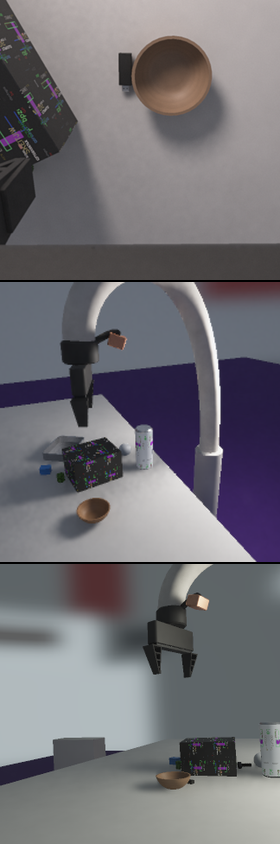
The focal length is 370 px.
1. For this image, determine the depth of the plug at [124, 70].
15.3 inches from the camera.
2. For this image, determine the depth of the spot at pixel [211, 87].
15.8 inches from the camera.
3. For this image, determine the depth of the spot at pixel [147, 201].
17.9 inches from the camera.
